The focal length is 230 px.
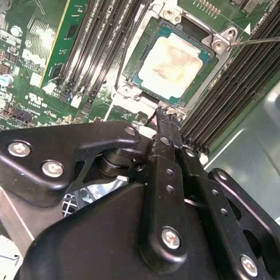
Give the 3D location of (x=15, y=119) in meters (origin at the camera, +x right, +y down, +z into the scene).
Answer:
(-0.123, -0.020, 0.232)

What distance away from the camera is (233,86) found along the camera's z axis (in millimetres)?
201

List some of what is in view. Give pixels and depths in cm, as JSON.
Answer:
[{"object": "thin locking lever", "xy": [276, 39], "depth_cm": 17.6}, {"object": "cpu", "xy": [169, 61], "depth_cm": 18.6}]

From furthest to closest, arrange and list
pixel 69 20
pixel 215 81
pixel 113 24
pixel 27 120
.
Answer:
pixel 27 120 → pixel 215 81 → pixel 113 24 → pixel 69 20

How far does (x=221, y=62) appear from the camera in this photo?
19.1cm

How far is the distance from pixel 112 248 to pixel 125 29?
165mm

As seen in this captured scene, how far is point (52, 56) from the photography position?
16.3 centimetres

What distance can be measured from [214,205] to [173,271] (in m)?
0.034

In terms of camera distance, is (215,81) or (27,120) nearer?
(215,81)

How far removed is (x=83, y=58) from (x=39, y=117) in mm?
79

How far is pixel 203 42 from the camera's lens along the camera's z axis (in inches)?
7.16

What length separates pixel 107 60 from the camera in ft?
0.630

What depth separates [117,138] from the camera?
0.104 metres

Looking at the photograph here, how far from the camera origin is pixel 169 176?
9.0 cm

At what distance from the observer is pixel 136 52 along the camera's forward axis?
0.189m

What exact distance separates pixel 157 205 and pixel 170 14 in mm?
151

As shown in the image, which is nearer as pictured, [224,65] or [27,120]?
[224,65]

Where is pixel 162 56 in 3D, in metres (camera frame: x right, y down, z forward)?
(0.018, -0.067, 0.184)
